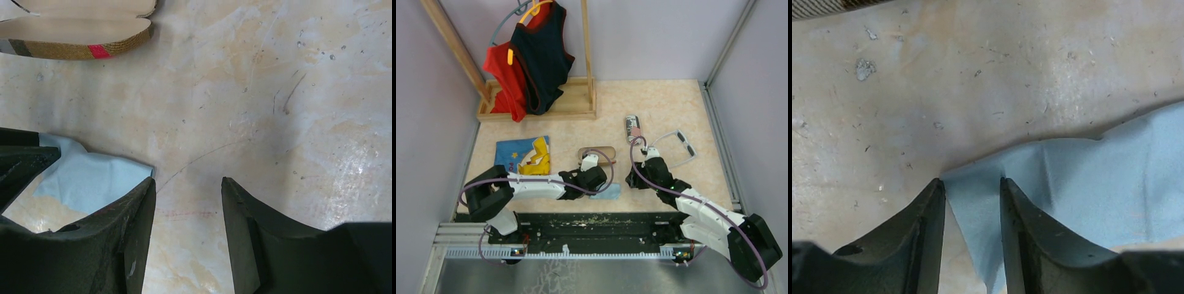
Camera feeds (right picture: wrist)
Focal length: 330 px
- Which is farther out, the surface at (909,241) or the crumpled light-blue cloth at (1119,182)?
= crumpled light-blue cloth at (1119,182)
- What's the depth of the surface at (848,178) in this frame? Answer in m.
= 0.146
- What's the z-distance of the surface at (1009,180) from the camera? Answer in m.
= 0.142
